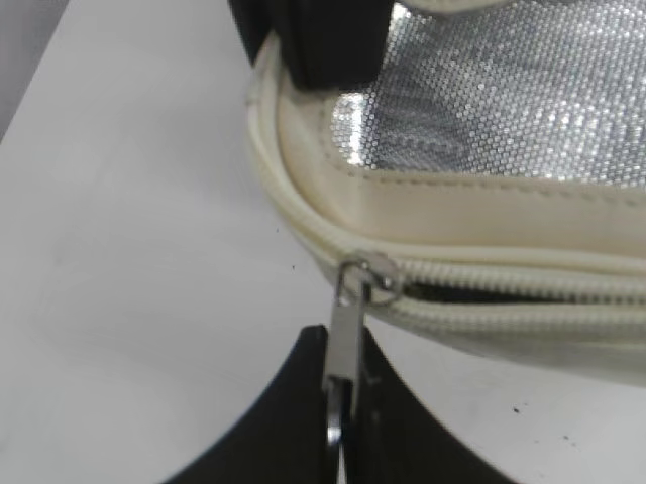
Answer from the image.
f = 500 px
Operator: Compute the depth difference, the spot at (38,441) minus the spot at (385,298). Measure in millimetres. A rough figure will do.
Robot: 172 mm
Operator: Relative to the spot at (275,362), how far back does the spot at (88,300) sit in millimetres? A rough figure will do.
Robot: 40 mm
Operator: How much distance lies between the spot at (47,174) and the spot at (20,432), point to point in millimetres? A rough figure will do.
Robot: 150 mm
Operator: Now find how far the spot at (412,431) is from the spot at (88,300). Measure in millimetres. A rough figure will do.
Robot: 249 mm
